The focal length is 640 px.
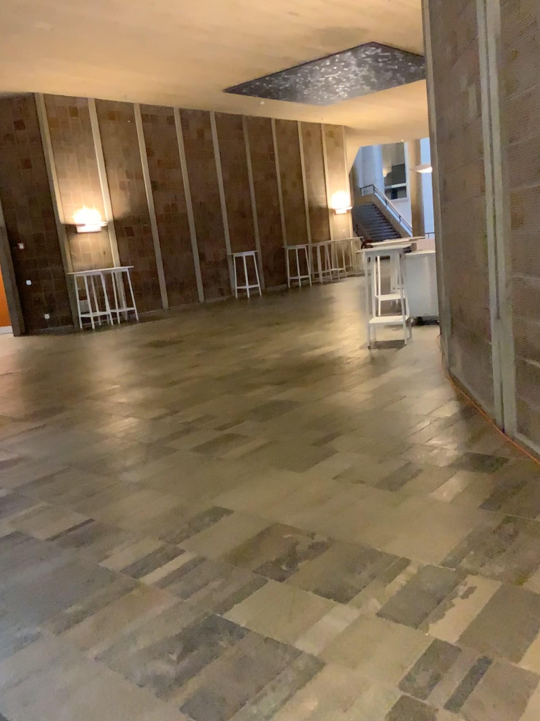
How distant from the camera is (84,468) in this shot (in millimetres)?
4415

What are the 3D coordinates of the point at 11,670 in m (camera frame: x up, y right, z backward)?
(-1.13, -0.94, -2.33)

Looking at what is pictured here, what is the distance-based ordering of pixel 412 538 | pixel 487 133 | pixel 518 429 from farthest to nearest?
1. pixel 518 429
2. pixel 487 133
3. pixel 412 538

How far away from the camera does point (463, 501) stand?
3287mm

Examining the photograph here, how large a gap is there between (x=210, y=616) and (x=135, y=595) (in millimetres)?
403

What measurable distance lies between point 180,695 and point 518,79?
3327 millimetres

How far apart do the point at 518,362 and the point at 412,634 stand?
7.18ft

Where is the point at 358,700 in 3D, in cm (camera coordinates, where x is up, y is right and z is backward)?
(-107, 28, -201)

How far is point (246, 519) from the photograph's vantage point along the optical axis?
3.38 m

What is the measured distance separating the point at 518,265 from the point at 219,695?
2.85m

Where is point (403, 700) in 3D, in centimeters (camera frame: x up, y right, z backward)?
(-105, 41, -198)

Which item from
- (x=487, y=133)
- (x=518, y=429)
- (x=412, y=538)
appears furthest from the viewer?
(x=518, y=429)

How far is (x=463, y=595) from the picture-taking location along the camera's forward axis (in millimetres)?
2485

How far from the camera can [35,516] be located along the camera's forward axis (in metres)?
3.69

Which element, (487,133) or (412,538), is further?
(487,133)

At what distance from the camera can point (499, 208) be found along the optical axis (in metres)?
3.75

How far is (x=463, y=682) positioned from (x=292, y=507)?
60.8 inches

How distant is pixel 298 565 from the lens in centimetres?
285

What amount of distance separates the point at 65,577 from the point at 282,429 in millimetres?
2228

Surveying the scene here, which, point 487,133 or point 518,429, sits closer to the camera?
point 487,133

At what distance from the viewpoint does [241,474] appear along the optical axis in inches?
159

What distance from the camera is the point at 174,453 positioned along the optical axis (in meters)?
4.56
